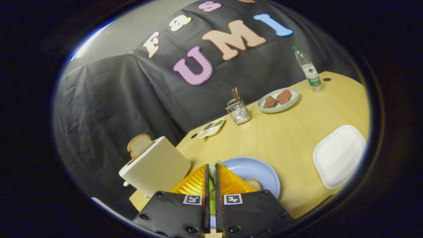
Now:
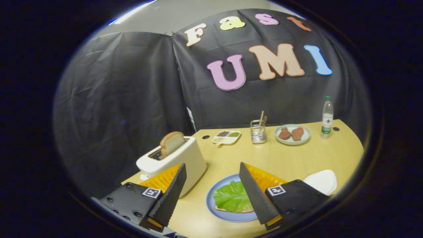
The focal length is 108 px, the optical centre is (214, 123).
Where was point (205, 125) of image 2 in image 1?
[194, 125]
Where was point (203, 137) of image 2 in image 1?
[191, 137]
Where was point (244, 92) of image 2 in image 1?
[216, 78]
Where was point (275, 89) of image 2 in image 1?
[244, 64]
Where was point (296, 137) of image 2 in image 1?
[283, 101]
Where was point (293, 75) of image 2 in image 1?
[255, 45]
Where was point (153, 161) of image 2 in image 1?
[127, 165]
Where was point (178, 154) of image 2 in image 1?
[145, 154]
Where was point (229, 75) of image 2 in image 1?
[196, 69]
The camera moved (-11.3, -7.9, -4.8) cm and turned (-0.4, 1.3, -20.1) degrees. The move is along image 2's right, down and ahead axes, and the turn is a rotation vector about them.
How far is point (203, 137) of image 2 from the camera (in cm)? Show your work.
Match in image 1: (191, 137)
Lens distortion: small
Without the rotation = (191, 137) rotated by (0.4, -1.3, 20.1) degrees = (185, 127)
Shift in x = 185 - 203 = -18 px
Pixels from centre = 185 - 214 = -29 px
Depth = (focal length * move right - pixels from centre * move ahead) / shift = (108 * (-11.3) - (-29) * (-4.8)) / (-18) = (-1220.4 - 139.2) / (-18) = -1359.6 / (-18) = 75.5 cm
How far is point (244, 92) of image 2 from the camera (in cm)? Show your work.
Match in image 1: (216, 78)
Lens distortion: too large to triangulate
Depth ≈ 79.2 cm
